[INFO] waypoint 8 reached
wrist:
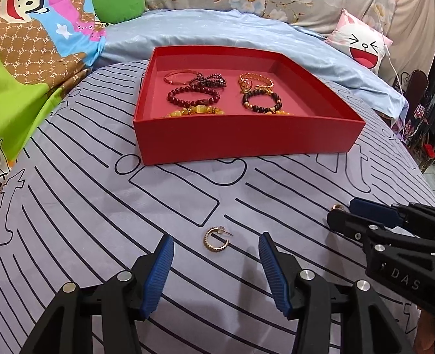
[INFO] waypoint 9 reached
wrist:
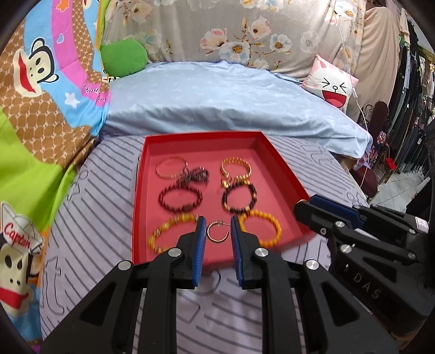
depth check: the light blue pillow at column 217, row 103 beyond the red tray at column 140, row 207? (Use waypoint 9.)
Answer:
Yes.
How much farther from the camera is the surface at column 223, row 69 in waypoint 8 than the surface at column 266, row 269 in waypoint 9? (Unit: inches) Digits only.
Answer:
10.6
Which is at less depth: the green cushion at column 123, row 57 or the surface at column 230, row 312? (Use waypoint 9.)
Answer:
surface at column 230, row 312
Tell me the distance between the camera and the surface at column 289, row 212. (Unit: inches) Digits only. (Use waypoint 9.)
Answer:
10.2
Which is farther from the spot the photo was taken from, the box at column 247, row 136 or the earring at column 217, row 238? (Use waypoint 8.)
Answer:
box
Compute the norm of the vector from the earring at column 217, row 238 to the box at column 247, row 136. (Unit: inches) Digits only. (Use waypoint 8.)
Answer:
3.5
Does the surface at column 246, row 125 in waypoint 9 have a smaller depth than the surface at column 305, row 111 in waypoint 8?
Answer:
No.
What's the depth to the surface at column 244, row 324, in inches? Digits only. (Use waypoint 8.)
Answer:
3.9
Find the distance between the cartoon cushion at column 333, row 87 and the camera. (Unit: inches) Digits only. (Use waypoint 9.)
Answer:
32.1
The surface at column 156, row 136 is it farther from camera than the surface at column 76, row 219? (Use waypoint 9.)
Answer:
Yes.
